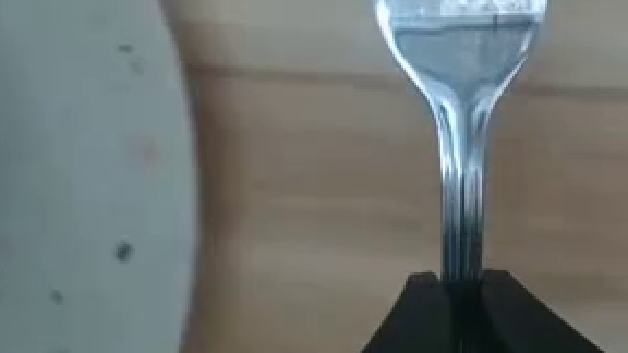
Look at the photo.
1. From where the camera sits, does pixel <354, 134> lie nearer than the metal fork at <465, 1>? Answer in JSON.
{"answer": false}
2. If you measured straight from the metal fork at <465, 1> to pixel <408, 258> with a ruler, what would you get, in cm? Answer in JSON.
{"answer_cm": 5.9}
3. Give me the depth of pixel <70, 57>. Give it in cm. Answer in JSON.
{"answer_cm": 15.6}
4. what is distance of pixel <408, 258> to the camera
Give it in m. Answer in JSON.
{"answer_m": 0.144}
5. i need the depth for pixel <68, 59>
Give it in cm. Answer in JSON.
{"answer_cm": 15.6}
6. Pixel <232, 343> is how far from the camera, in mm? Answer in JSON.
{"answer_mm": 154}
